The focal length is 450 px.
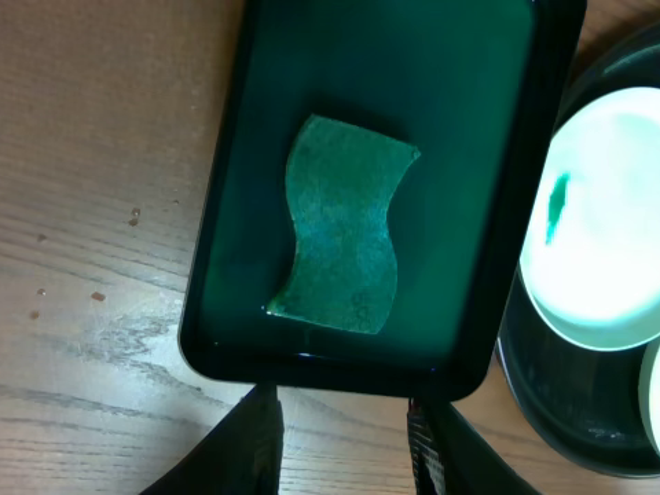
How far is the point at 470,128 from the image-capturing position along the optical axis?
288 mm

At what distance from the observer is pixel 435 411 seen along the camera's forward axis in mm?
77

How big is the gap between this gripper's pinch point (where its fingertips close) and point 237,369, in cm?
17.4

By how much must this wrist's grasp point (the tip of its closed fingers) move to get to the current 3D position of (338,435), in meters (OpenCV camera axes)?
(0.004, 0.095, 0.211)

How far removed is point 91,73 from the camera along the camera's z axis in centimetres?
23.8

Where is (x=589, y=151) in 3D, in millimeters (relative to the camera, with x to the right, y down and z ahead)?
(182, -67, 305)

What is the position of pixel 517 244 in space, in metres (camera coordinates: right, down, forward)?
(0.116, -0.002, 0.271)

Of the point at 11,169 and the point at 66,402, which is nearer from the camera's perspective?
the point at 11,169

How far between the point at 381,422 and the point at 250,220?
168mm

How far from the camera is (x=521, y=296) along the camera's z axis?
31.0 centimetres

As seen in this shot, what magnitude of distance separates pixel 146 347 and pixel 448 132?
0.751ft

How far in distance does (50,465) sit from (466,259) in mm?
287

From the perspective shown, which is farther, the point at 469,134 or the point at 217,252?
the point at 469,134

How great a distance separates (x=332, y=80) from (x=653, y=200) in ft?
0.845

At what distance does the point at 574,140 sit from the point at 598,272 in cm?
10.1

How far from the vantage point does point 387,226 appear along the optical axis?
0.264 metres

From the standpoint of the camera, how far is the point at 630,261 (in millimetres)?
330

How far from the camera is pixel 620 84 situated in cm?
30.5

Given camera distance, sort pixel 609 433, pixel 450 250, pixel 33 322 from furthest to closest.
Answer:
pixel 609 433
pixel 450 250
pixel 33 322

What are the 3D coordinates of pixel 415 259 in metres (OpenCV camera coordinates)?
(0.057, 0.008, 0.294)

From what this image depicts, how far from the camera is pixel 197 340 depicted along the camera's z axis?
26.2cm

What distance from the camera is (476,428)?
1.081ft

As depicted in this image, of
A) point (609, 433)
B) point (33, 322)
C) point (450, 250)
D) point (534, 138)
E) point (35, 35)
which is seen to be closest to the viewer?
point (35, 35)

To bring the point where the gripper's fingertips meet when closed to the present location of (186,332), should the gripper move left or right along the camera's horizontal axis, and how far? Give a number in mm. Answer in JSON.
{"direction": "left", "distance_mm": 79}

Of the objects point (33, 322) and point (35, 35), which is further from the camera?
point (33, 322)

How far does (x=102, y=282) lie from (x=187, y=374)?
74mm

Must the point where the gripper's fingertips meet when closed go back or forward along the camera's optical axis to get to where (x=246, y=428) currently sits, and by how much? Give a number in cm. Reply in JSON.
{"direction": "back", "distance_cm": 2.4}
